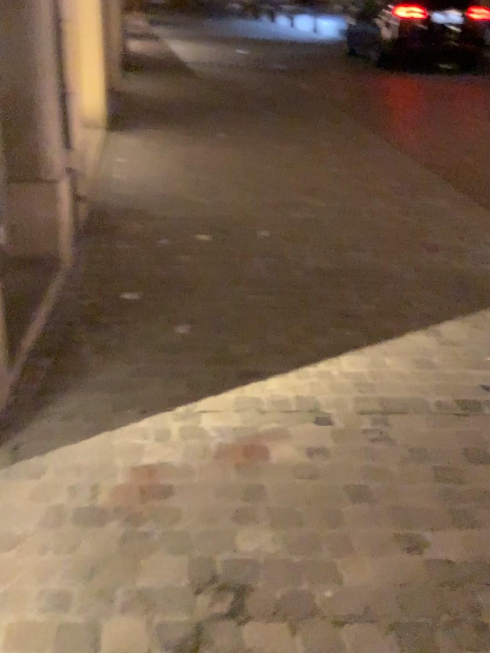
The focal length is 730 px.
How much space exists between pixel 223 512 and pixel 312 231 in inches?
107

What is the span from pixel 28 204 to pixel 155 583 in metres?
2.24

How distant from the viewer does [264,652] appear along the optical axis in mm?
1624

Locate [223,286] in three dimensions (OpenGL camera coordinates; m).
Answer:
(-0.11, 0.20, -3.60)

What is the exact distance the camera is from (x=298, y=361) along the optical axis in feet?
9.52

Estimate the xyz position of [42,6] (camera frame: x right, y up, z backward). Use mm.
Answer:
(-893, 1413, -3179)

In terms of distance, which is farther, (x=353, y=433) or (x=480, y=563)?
(x=353, y=433)

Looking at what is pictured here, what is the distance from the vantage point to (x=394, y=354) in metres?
3.00

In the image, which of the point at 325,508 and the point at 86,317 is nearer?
the point at 325,508

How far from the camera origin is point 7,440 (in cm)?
231

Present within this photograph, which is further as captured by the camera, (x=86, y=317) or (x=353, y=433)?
(x=86, y=317)

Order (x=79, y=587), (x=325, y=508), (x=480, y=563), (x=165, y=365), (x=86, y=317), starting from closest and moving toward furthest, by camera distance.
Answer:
(x=79, y=587) → (x=480, y=563) → (x=325, y=508) → (x=165, y=365) → (x=86, y=317)

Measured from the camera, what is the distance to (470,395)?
107 inches

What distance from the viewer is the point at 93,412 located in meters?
2.49

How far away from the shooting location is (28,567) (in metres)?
1.82

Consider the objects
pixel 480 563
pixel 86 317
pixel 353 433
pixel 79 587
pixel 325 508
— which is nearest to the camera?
pixel 79 587

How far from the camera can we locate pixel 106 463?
223 centimetres

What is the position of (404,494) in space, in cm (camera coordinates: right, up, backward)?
(47, -49, -216)

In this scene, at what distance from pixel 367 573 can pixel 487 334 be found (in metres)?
1.67

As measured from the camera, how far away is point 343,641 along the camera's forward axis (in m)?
1.66

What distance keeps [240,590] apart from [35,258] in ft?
7.45

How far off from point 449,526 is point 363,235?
2662 mm

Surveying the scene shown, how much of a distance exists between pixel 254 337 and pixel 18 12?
69.0 inches
